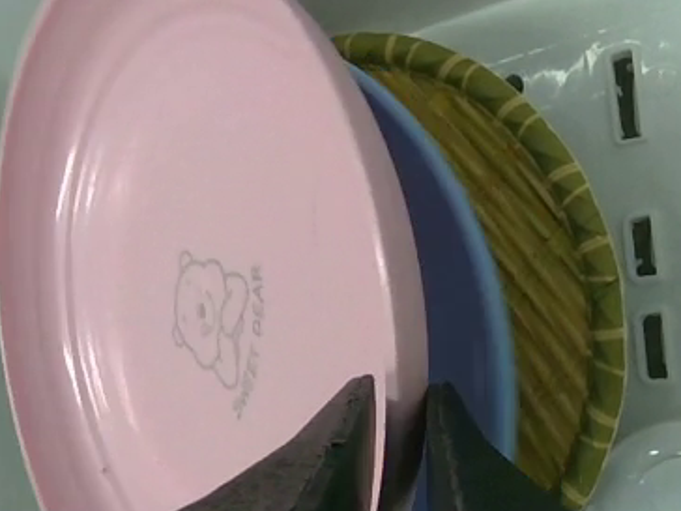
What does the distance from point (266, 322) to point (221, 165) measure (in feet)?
0.142

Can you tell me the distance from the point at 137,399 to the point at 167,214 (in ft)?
0.185

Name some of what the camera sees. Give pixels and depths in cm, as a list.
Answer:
- blue plate [457, 292]: 16.1 cm
- yellow woven disc [550, 236]: 18.7 cm
- pink plate [186, 218]: 20.6 cm

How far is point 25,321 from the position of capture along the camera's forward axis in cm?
24.3

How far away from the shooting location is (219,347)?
193 millimetres

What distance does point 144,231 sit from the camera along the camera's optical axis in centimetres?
22.1

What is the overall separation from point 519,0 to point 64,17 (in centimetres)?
14.4

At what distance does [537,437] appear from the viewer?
0.182 metres

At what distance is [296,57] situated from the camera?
0.164 m

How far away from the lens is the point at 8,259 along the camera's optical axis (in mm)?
244

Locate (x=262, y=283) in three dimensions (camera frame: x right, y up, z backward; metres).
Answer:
(-0.018, -0.007, -0.179)

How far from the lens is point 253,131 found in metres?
0.182

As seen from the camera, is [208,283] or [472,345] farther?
[208,283]

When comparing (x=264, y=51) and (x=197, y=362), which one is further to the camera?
(x=197, y=362)

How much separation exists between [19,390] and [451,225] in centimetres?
15.4

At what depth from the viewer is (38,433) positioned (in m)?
0.236

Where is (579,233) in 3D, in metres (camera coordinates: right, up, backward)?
(0.061, 0.006, -0.184)

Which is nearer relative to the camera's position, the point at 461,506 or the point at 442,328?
the point at 461,506
